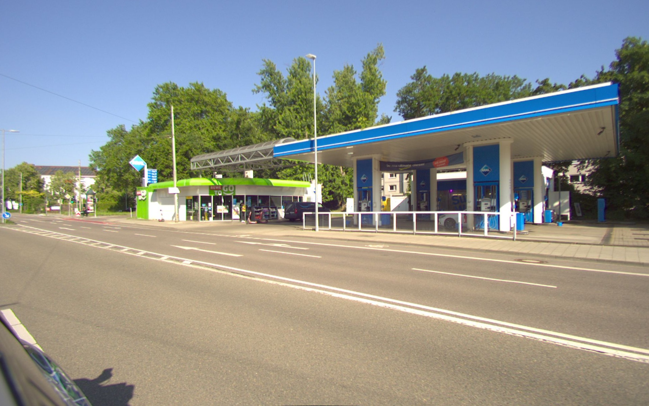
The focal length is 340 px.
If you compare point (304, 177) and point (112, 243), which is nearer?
point (112, 243)

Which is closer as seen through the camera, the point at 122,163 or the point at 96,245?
the point at 96,245

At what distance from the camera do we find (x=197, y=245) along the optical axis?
534 inches

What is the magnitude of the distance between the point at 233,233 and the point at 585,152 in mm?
24497

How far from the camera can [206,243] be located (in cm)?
1421

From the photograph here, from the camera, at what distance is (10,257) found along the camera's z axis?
405 inches

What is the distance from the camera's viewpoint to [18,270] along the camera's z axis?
315 inches

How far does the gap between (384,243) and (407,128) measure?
5.93 metres

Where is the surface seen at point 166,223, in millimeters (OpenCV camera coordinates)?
(-14617, 2012, 32261)

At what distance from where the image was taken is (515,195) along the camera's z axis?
16837 millimetres

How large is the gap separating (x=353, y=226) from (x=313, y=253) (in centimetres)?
1213

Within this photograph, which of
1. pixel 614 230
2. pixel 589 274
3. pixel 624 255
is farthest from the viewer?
pixel 614 230

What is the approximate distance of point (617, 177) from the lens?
93.3ft

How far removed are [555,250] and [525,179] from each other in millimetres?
15384

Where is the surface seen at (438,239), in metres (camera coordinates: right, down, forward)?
(4.99, 1.51, 14.15)

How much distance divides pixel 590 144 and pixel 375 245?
629 inches

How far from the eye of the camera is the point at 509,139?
17.0 metres

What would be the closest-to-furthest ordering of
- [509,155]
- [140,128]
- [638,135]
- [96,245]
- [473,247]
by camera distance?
[473,247]
[96,245]
[509,155]
[638,135]
[140,128]

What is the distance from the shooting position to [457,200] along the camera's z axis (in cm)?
3277

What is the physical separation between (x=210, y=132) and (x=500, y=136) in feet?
171

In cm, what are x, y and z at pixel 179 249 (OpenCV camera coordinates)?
(-491, 164, 1182)

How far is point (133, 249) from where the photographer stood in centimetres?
1186

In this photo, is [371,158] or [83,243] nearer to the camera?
[83,243]
